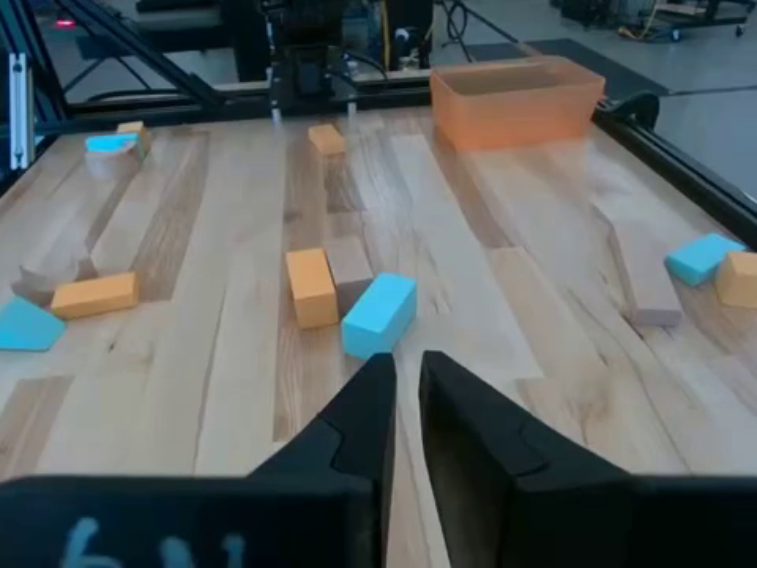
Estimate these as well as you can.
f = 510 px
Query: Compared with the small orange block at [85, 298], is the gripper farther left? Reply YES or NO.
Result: NO
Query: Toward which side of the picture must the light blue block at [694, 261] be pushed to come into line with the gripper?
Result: left
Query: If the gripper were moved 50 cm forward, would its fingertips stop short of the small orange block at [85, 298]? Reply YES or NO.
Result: NO
